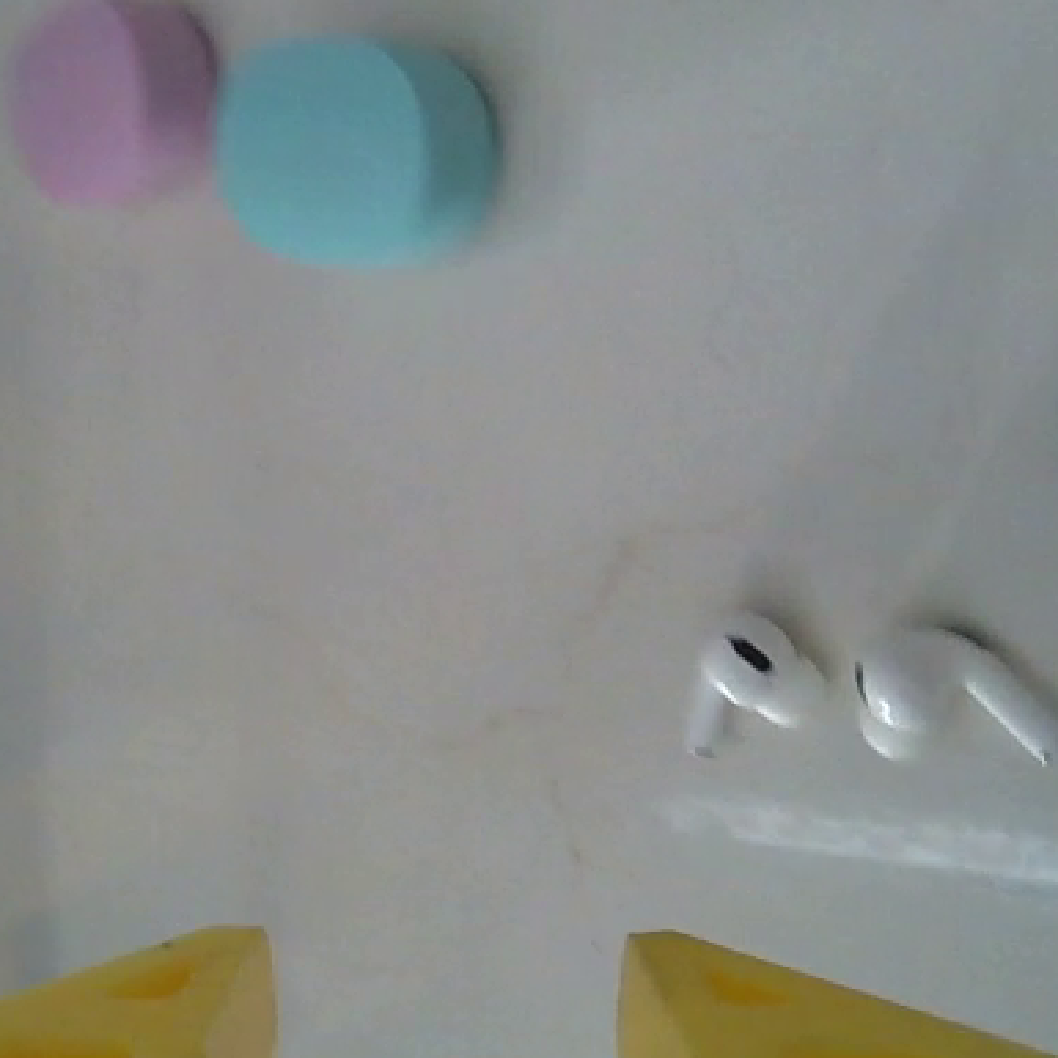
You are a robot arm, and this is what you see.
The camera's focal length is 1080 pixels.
[INFO] estimated width of the closed teal case near 355,149 (millimetres): 39
[INFO] depth to the pale tabletop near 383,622 (millimetres): 265
[INFO] the closed teal case near 355,149 vs the closed pink case near 114,100 farther: closed pink case
